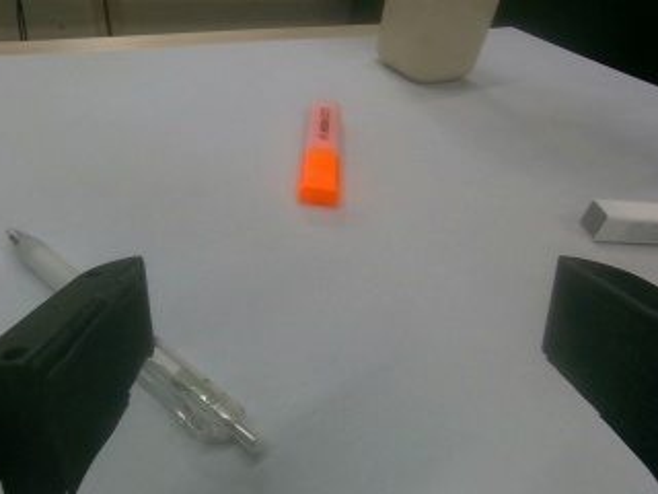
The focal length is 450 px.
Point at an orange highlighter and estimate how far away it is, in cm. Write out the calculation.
Location: (321, 159)
Endpoints: (305, 153), (340, 153)
Size in pixels = 340 - 305 = 35 px
True size ~ 2.2 cm
Distance = focal length * true size / size in pixels = 450 * 2.2 / 35 = 28.3 cm
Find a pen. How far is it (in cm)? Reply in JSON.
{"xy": [200, 404], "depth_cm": 15.7}
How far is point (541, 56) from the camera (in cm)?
54.5
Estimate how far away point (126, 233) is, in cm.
21.8
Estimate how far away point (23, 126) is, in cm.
27.8
